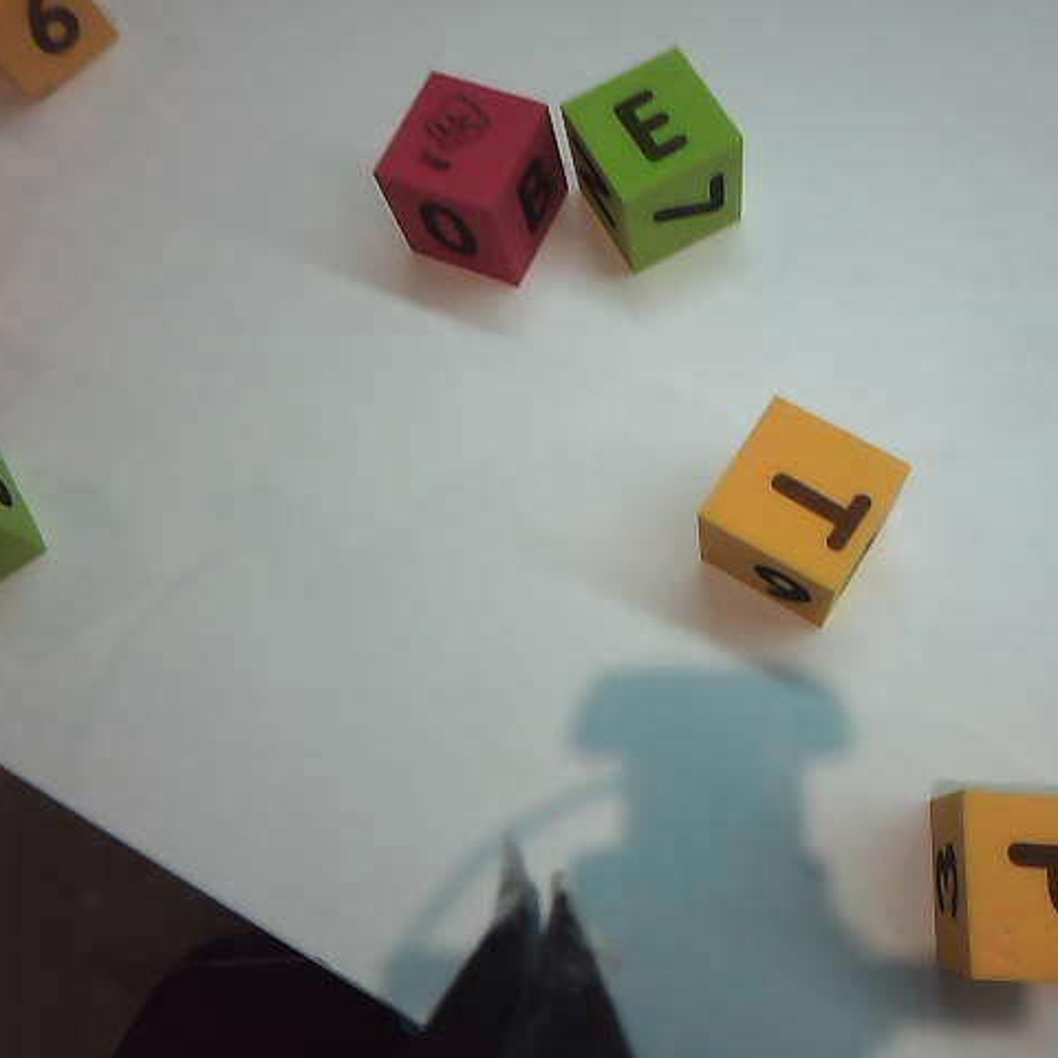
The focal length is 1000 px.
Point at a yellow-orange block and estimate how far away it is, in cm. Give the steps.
Position in the image: (1045, 876)
Edge pixels: (1045, 794), (1045, 979)
Size in pixels = 979 - 794 = 185 px
True size: about 4.8 cm
Depth = focal length * true size / size in pixels = 1000 * 4.8 / 185 = 25.9 cm
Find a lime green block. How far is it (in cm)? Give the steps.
Position in the image: (657, 148)
Edge pixels: (617, 76), (698, 237)
Size in pixels = sqrt((698 - 617)^2 + (237 - 76)^2) = 180 px
True size: about 6.7 cm
Depth = focal length * true size / size in pixels = 1000 * 6.7 / 180 = 37.2 cm
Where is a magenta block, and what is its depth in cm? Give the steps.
Position in the image: (472, 181)
Edge pixels: (389, 147), (561, 204)
Size in pixels = sqrt((561 - 389)^2 + (204 - 147)^2) = 181 px
True size: about 7.3 cm
Depth = focal length * true size / size in pixels = 1000 * 7.3 / 181 = 40.3 cm
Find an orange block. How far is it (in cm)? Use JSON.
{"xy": [36, 42], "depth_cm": 44.7}
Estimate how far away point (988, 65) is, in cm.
42.8
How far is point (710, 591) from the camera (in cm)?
36.3
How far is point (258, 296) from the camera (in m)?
0.422
